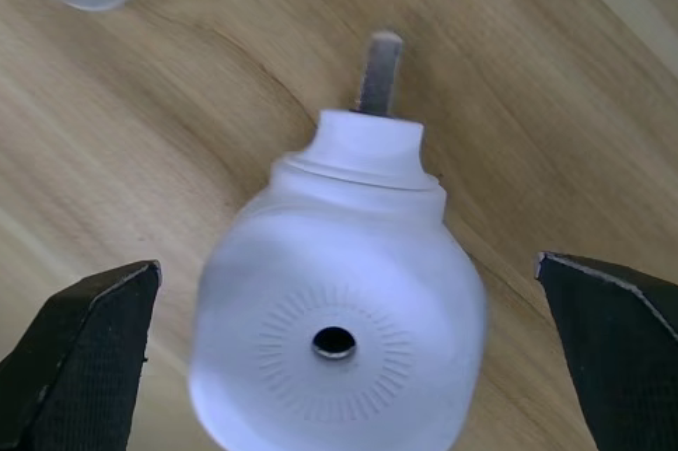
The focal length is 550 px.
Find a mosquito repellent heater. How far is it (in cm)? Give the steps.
Location: (339, 353)
Edge pixels: (224, 239), (475, 271)
Span in the image = √((475 - 224)² + (271 - 239)²) = 253 px
Physical span ≈ 4.3 cm
Depth = focal length · physical span / span in the image = 550 · 4.3 / 253 = 9.3 cm
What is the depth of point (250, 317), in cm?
9.3
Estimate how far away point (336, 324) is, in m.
0.09
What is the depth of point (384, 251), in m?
0.09
